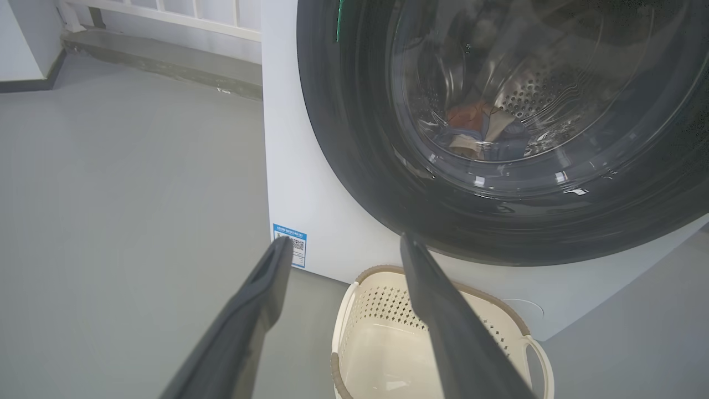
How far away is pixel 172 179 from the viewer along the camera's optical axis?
70.8 cm

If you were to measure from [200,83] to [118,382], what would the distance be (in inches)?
41.79

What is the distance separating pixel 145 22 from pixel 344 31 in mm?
1316

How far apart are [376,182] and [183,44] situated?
1.238 meters

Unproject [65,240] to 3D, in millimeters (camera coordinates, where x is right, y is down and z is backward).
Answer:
(-592, 94, -525)

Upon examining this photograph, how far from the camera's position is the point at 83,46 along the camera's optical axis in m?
1.042

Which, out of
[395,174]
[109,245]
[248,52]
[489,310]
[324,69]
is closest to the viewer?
[324,69]

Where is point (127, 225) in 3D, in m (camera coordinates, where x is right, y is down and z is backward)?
(-0.501, 0.069, -0.580)

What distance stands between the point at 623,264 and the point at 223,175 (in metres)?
0.852

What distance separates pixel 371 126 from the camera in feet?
0.996

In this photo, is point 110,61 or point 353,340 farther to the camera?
point 110,61

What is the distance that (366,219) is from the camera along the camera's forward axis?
0.416 metres

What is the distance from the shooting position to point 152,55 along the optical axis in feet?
3.407

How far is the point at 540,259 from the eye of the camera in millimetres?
319

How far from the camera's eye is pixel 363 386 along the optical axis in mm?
428

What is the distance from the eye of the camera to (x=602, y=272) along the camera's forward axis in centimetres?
37.3

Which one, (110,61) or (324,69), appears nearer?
(324,69)

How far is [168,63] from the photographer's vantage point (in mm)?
1028

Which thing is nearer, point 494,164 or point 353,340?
point 494,164

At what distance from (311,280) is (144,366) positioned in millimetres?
294

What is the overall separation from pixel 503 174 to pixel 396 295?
0.864 feet

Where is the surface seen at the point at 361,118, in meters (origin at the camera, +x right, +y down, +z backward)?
(0.008, -0.083, -0.297)

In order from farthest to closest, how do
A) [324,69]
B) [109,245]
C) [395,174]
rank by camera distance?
[109,245]
[395,174]
[324,69]
